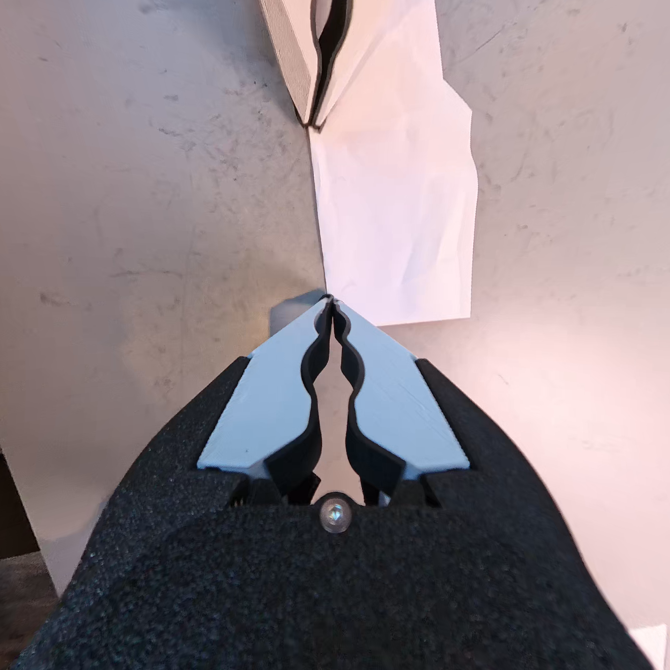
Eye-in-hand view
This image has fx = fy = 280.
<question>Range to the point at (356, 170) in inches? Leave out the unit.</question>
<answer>5.5</answer>
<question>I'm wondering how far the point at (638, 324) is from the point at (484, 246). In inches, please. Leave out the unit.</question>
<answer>4.2</answer>
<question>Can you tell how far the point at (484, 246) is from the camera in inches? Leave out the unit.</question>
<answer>5.9</answer>
